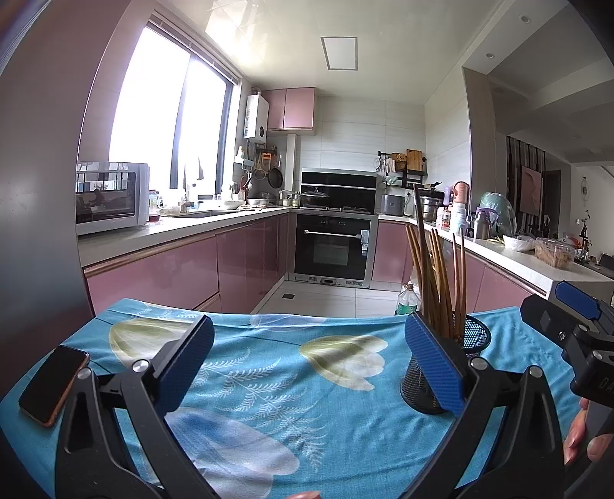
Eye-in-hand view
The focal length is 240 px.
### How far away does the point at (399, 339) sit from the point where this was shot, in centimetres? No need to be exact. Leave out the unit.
35

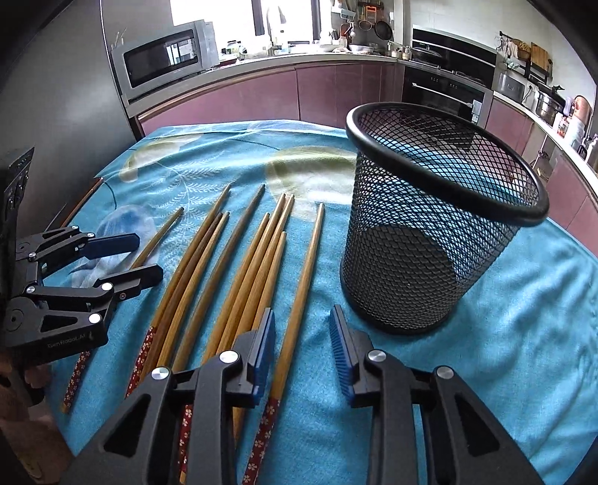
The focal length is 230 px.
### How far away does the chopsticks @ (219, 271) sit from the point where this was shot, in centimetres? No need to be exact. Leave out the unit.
15

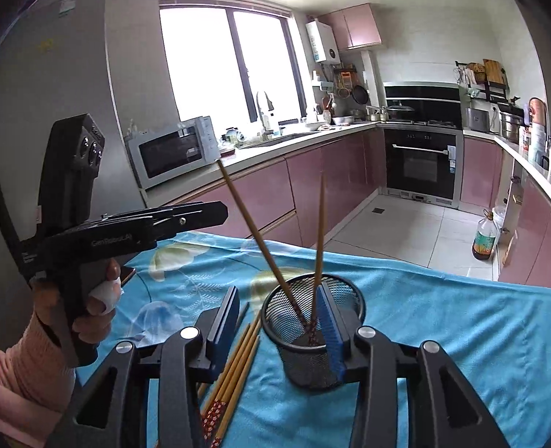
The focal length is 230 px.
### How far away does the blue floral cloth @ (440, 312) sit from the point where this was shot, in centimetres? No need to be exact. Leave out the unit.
22

